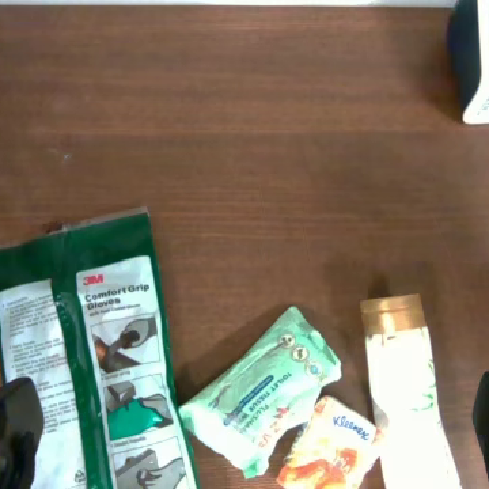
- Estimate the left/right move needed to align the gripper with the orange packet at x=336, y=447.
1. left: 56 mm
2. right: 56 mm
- 2
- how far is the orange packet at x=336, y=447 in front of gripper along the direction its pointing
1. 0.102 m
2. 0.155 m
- 2
